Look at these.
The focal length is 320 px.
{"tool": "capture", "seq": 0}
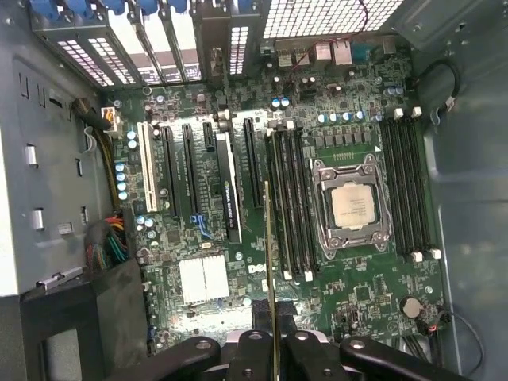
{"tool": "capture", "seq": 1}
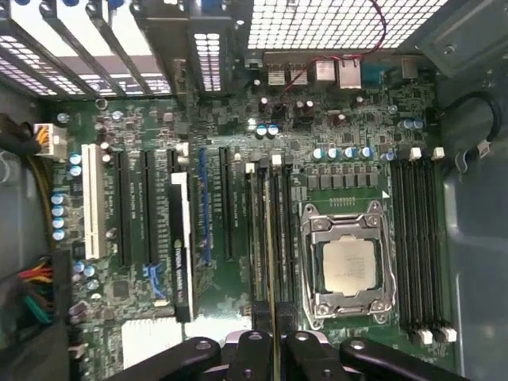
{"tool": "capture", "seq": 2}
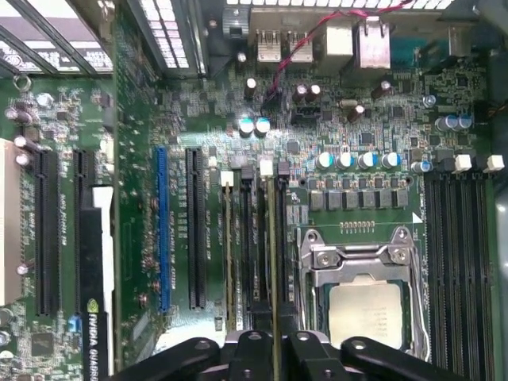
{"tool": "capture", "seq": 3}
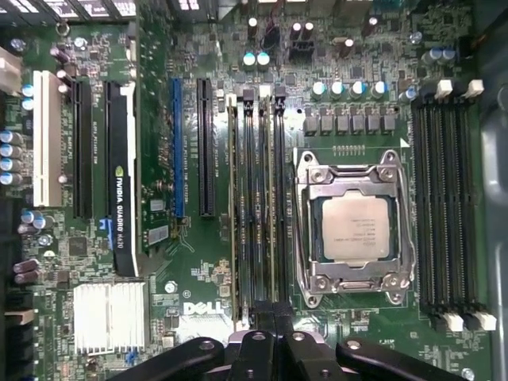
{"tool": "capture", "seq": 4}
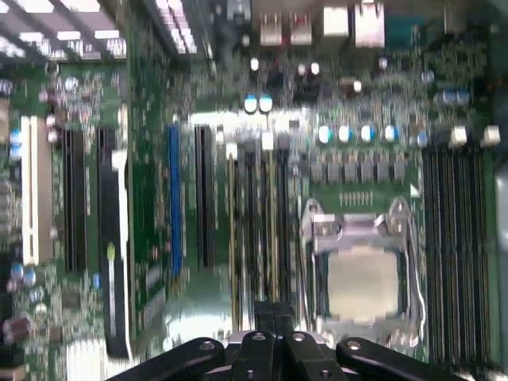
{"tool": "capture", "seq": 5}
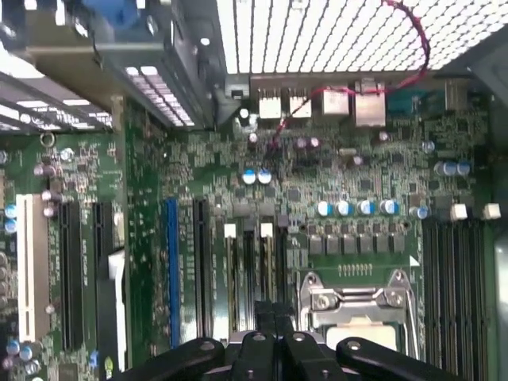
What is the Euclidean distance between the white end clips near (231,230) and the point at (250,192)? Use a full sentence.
Going straight from the white end clips near (231,230) to the point at (250,192) covers 3.1 centimetres.
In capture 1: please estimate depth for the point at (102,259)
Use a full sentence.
The point at (102,259) has a depth from the camera of 24.6 centimetres.
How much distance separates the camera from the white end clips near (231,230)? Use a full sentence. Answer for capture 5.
From the lens, the white end clips near (231,230) are about 17.9 centimetres away.
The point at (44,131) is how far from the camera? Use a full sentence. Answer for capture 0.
Measured from the camera, the point at (44,131) is 20.3 centimetres away.
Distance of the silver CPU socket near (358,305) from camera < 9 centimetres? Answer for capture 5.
No.
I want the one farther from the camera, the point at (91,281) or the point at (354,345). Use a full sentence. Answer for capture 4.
Of the point at (91,281) and the point at (354,345), the camera is farther from the point at (91,281).
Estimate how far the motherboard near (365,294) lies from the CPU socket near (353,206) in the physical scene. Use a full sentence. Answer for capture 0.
The Euclidean distance from the CPU socket near (353,206) to the motherboard near (365,294) measures 9.4 centimetres.
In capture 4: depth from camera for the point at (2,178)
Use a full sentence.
The point at (2,178) has a depth from the camera of 19.6 centimetres.
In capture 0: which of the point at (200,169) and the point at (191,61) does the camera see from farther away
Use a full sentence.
Depth comparison of the point at (200,169) and the point at (191,61): the farther is the point at (200,169).
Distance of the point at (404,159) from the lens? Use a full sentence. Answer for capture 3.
The camera is separated from the point at (404,159) by 21.2 centimetres.
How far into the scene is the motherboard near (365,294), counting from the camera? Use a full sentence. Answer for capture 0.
Seen from the camera, the motherboard near (365,294) lies at a depth of 32.6 centimetres.
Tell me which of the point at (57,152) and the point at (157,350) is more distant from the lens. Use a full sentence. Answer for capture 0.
Ranking the point at (57,152) and the point at (157,350) by depth, the farther comes out as the point at (157,350).
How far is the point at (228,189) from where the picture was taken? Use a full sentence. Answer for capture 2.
The camera sees the point at (228,189) at a depth of 16.1 centimetres.
